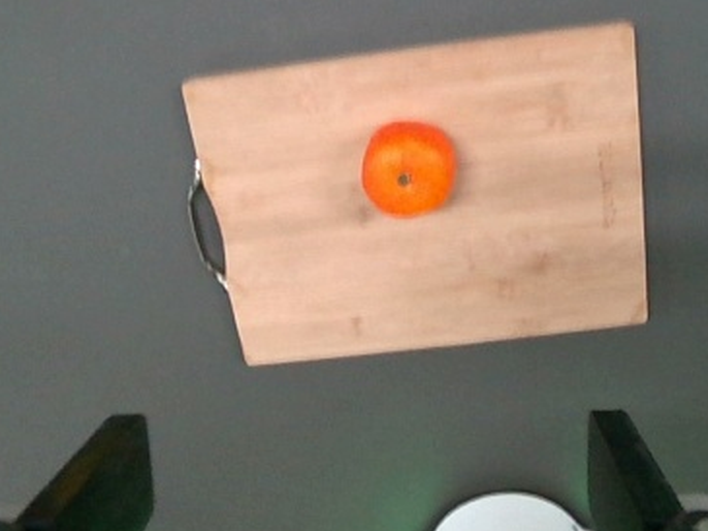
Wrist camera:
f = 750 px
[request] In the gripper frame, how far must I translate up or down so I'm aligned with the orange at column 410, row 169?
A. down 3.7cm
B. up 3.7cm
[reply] B. up 3.7cm
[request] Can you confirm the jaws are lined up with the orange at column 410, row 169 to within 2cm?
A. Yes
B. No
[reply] B. No
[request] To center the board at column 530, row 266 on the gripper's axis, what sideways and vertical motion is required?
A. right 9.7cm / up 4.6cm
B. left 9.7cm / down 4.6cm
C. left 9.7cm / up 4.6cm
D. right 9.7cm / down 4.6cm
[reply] D. right 9.7cm / down 4.6cm
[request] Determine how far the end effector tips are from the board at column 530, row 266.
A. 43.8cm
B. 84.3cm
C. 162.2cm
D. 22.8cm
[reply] A. 43.8cm
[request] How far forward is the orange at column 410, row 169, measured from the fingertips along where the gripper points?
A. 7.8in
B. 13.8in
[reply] B. 13.8in
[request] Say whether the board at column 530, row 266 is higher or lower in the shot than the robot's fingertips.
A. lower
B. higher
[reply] B. higher
